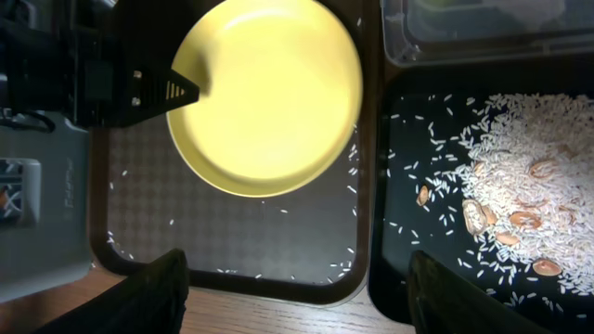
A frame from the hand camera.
how much do we translate the arm in the plane at right angles to the fingers to target the black tray at pixel (553,75)
Don't use digits.
nineteen centimetres right, then four centimetres up
How far forward must the end effector still travel before its fingertips draw level with the black tray at pixel (553,75)? Don't use digits.
sixteen centimetres
